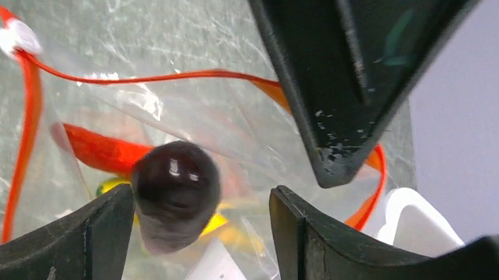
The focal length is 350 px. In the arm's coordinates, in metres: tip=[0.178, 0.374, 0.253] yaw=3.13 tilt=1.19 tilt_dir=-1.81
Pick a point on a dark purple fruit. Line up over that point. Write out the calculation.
Dark purple fruit: pixel (176, 177)
Spot straight below the gripper: (182, 197)
Error right in the image: about -0.004 m
Error up in the image: about 0.009 m
Image right, in the arm's axes = (cos(yaw), sin(yaw)) = (cos(3.13), sin(3.13)) = (-1.000, 0.012)
Image up, in the arm's axes = (-sin(yaw), cos(yaw)) = (-0.012, -1.000)
Move = error right * image right + error up * image up = -0.004 * (-1.000, 0.012) + 0.009 * (-0.012, -1.000) = (0.004, -0.009) m
Target = tip + move = (0.178, 0.374) + (0.004, -0.009) = (0.182, 0.365) m
Distance to move = sqrt(0.004^2 + (-0.009)^2) = 0.010 m
Lined up before the move (within 0.02 m)? 0.010 < 0.02, so yes
